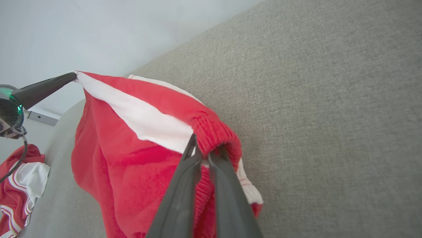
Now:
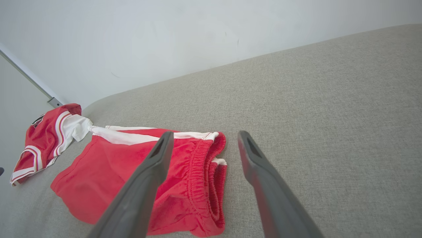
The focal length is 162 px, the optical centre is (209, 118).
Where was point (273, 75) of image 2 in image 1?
[246, 89]
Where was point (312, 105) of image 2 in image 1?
[324, 207]
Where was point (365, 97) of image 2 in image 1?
out of view
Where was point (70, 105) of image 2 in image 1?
[18, 152]
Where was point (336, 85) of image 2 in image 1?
[386, 136]
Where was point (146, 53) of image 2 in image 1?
[87, 44]
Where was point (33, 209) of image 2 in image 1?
out of view
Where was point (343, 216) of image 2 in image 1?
out of view
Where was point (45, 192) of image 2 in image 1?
out of view
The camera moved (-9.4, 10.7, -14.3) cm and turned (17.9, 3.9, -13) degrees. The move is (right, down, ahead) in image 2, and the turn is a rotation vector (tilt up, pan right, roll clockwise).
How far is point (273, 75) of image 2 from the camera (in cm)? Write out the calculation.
Same point in image 1: (246, 89)
Lens distortion: small
Corrected for the turn = (246, 89) rotated by (-17.9, -3.9, 13) degrees = (234, 147)
Parallax in y = 147 - 75 = 72 px
Pixels from centre = 147 - 118 = 29 px
Depth = (focal length × move down - pixels from centre × move ahead) / parallax = (162 × 10.7 - 29 × (-14.3)) / 72 = (1733.4 - (-414.7)) / 72 = 2148.1 / 72 = 29.8 cm
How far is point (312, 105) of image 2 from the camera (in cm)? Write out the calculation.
Same point in image 1: (324, 207)
Lens distortion: small
Corrected for the turn = (324, 207) rotated by (-17.9, -3.9, 13) degrees = (305, 314)
Parallax in y = 314 - 105 = 209 px
Pixels from centre = 314 - 118 = 196 px
Depth = (focal length × move down - pixels from centre × move ahead) / parallax = (162 × 10.7 - 196 × (-14.3)) / 209 = (1733.4 - (-2802.8)) / 209 = 4536.2 / 209 = 21.7 cm
